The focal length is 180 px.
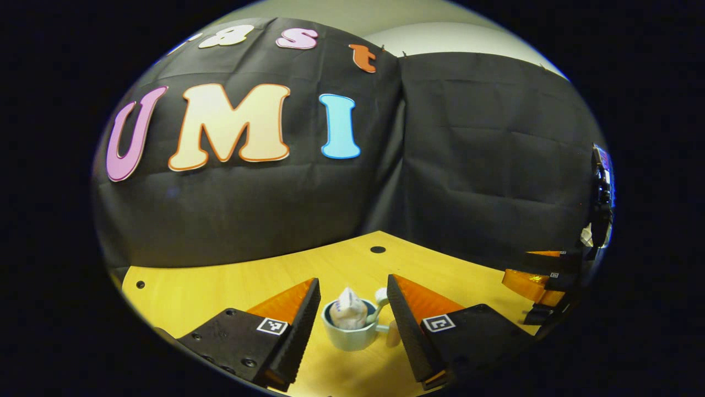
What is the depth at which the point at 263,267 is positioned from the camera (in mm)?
424

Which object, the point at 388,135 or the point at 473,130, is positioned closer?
the point at 473,130

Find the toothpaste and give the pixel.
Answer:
(352,315)

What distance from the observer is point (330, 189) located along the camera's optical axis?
589 millimetres

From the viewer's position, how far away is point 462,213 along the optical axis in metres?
0.64

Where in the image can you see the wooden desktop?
(209,286)

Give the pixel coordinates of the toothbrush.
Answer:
(379,300)

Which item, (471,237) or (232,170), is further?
(471,237)

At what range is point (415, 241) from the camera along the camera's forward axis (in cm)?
83.9

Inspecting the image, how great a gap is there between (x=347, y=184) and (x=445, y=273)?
0.46 m

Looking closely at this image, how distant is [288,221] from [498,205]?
0.78m

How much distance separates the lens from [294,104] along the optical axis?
458 millimetres

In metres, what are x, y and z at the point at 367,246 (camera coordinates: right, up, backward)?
(0.054, -0.172, -0.587)

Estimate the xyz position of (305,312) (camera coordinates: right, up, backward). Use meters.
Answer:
(-0.028, -0.075, -0.084)

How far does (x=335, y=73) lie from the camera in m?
0.53

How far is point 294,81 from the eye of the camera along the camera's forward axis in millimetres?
437

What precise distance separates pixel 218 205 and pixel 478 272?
73.3 cm

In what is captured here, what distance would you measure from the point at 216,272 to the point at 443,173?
0.93 metres

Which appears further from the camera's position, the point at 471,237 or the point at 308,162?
the point at 471,237

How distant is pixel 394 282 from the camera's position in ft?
0.41
